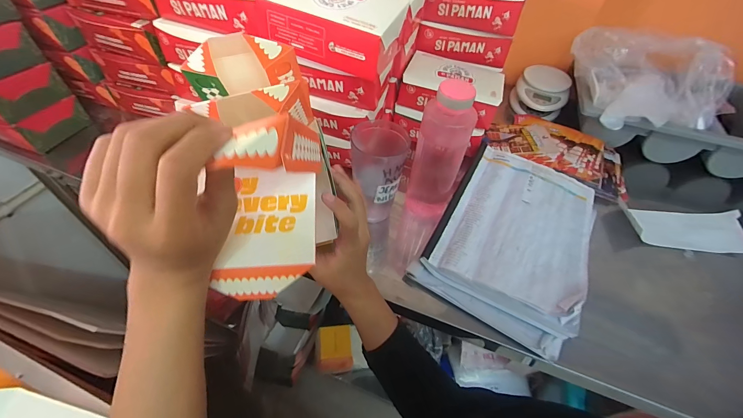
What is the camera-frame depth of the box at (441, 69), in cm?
59.7
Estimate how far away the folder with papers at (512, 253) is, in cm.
49.8
